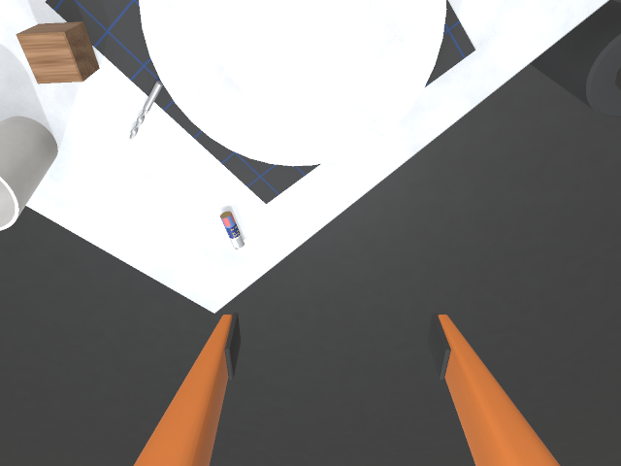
What is the depth value of the point at <394, 396>? Give it in feet. Use a full sentence.
Seen from the camera, the point at <394, 396> lies at a depth of 6.8 ft.
What is the depth value of the plate located at <294, 70>? Give it in feet. Use a full sentence.
Seen from the camera, the plate located at <294, 70> lies at a depth of 1.3 ft.
What is the depth value of the cube located at <58, 51>? Give it in feet. Use a full sentence.
Seen from the camera, the cube located at <58, 51> lies at a depth of 1.2 ft.
What is the depth value of the cup located at <22, 163>? Give it in feet. Use a full sentence.
Seen from the camera, the cup located at <22, 163> lies at a depth of 1.3 ft.
What is the depth value of the battery located at <232, 230>? Give it in feet. Use a full sentence.
Seen from the camera, the battery located at <232, 230> lies at a depth of 1.7 ft.
What is the depth value of the point at <80, 418>? Give it in feet. Use a full sentence.
Seen from the camera, the point at <80, 418> lies at a depth of 7.2 ft.
At what distance from the camera does the point at <47, 301> appear? Give it in feet. Use a full sentence.
The point at <47, 301> lies at roughly 5.4 ft from the camera.
